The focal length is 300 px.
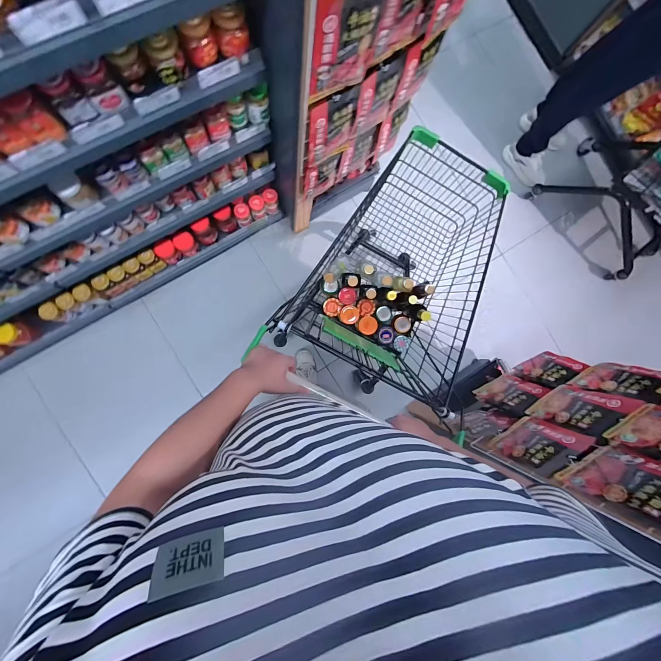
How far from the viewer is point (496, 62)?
5.599ft

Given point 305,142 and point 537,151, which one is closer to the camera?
point 305,142

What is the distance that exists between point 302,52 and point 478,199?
26.16 inches

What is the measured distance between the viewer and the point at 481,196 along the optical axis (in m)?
0.968

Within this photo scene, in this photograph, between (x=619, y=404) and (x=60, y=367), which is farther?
(x=60, y=367)

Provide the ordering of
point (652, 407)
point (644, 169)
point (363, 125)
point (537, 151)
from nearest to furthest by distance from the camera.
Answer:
point (652, 407) < point (363, 125) < point (644, 169) < point (537, 151)

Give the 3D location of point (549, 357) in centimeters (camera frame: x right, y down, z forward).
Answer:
(78.2, 9.7, 108.4)

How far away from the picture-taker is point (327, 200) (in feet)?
4.831

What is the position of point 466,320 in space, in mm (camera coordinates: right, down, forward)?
(377, -28, 843)

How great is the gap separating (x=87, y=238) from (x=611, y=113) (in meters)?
2.435

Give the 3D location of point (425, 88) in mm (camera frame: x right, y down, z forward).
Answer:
(582, -1486, 1860)

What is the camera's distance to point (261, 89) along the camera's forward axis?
0.821m

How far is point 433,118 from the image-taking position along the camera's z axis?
6.311 feet

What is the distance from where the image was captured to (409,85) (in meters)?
0.908

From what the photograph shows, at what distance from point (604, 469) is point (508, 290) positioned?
1.193m

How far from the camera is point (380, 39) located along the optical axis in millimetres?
686

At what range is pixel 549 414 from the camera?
83.9 centimetres

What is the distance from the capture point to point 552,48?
162.9 centimetres

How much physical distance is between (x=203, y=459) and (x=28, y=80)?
74.3cm

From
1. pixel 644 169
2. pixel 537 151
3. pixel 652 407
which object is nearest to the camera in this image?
pixel 652 407

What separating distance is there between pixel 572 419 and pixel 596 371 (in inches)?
9.02

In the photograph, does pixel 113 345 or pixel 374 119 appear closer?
pixel 374 119

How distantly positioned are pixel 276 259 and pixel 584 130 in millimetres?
1748
